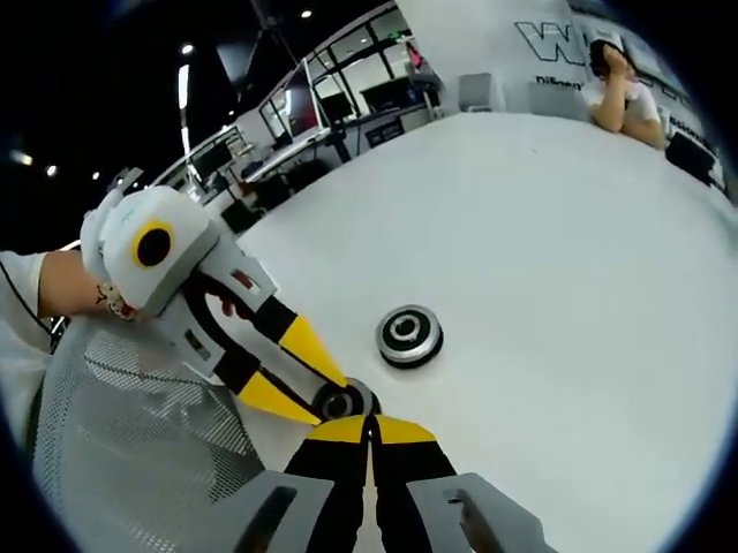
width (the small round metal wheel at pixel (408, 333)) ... 0.042m
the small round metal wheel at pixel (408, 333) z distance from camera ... 0.153m
